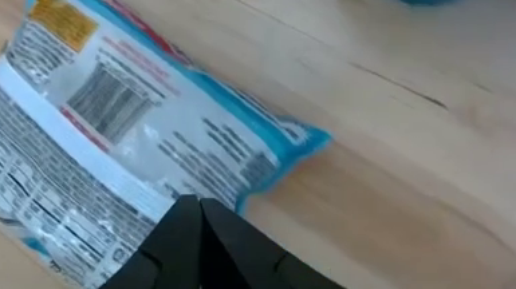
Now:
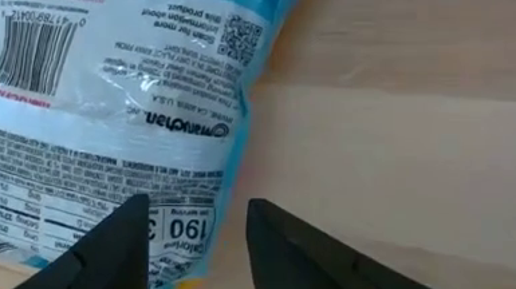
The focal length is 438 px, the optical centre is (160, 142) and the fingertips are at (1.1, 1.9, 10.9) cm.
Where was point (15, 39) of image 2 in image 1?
[99, 83]
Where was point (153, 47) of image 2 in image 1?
[200, 149]
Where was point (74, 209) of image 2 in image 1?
[90, 229]
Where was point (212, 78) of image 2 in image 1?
[228, 187]
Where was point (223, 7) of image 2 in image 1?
[257, 143]
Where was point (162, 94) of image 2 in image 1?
[190, 183]
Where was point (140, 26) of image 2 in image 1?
[197, 128]
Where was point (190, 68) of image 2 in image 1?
[218, 175]
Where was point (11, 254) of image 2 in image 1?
[17, 230]
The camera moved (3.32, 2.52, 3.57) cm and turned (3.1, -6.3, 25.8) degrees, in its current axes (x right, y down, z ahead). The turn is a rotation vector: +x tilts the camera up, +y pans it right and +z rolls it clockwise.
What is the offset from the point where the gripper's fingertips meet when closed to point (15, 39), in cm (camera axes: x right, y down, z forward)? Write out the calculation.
Same point in image 1: (99, 83)
Lens distortion: small
Corrected for the turn = (99, 83) rotated by (-3.1, 6.3, -25.8) degrees = (132, 128)
Shift in x = 132 − 15 = 117 px
Pixels from centre = 132 − 160 = -28 px
Depth = (focal length × move right − pixels from centre × move ahead) ÷ shift = (438 × 3.32 − (-28) × 3.57) ÷ 117 = (1454.16 − (-99.96)) ÷ 117 = 1554.12 ÷ 117 = 13.3 cm
Right of the camera = (x − centre x) × depth ÷ focal length = (15 − 160) × 13.3 ÷ 438 = -4.4 cm
Down from the camera = (y − centre y) × depth ÷ focal length = (39 − 142) × 13.3 ÷ 438 = -3.1 cm
Offset = (right, down, depth) − fingertips = (-4.4, -3.1, 13.3) − (1.1, 1.9, 10.9) = (-5.5, -5.0, 2.4) cm
Between the fingers? no
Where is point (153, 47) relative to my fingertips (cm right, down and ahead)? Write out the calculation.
Same point in image 1: (200, 149)
Lens distortion: small
Corrected for the turn = (200, 149) rotated by (-3.1, 6.3, -25.8) degrees = (252, 143)
Shift in x = 252 − 153 = 99 px
Pixels from centre = 252 − 160 = 92 px
Depth = (focal length × move right − pixels from centre × move ahead) ÷ shift = (438 × 3.32 − 92 × 3.57) ÷ 99 = (1454.16 − 328.44) ÷ 99 = 1125.72 ÷ 99 = 11.4 cm
Right of the camera = (x − centre x) × depth ÷ focal length = (153 − 160) × 11.4 ÷ 438 = -0.2 cm
Down from the camera = (y − centre y) × depth ÷ focal length = (47 − 142) × 11.4 ÷ 438 = -2.5 cm
Offset = (right, down, depth) − fingertips = (-0.2, -2.5, 11.4) − (1.1, 1.9, 10.9) = (-1.3, -4.4, 0.5) cm
Between the fingers? no
